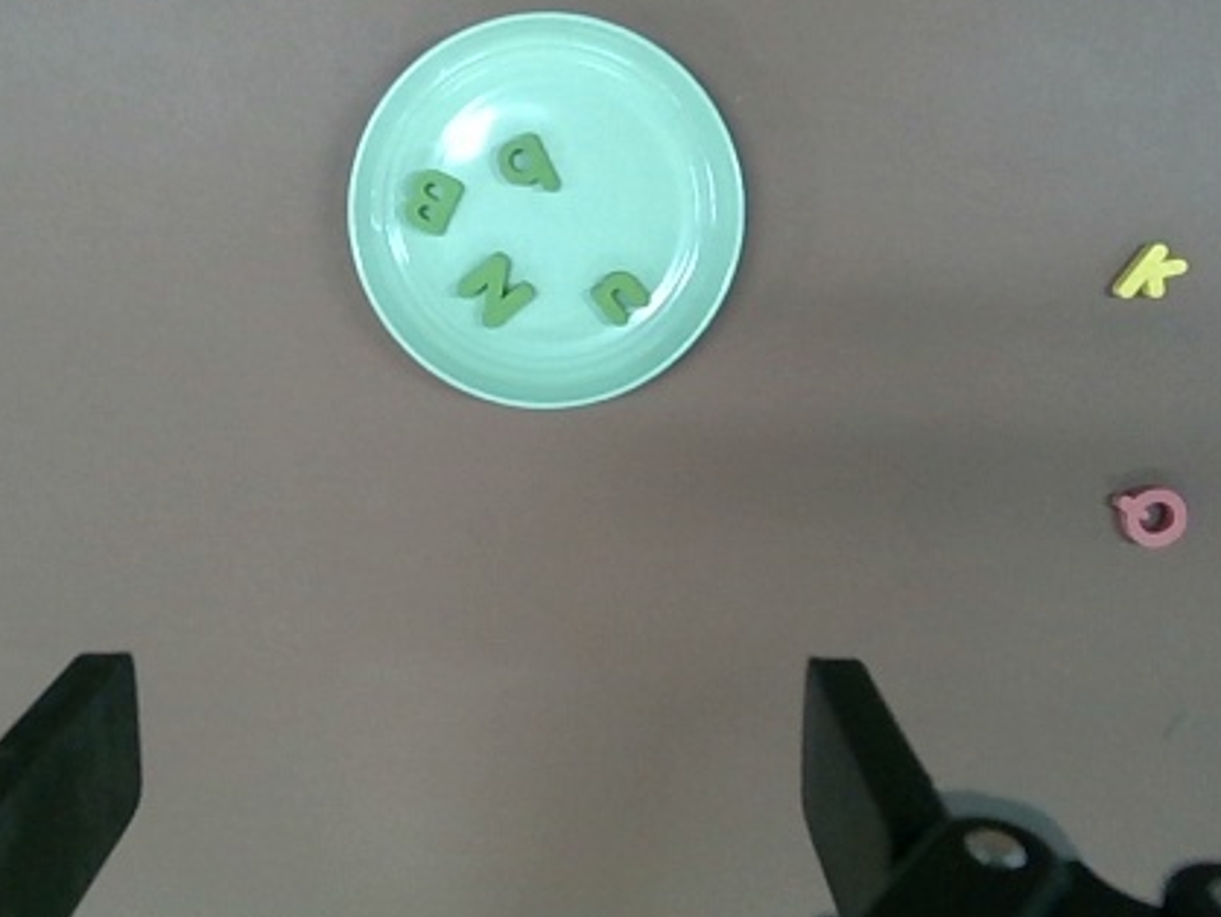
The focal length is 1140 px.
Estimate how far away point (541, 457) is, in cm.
61.4
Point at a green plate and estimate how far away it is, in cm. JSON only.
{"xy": [547, 54], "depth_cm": 57.6}
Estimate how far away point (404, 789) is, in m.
0.641
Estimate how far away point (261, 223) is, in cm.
60.0
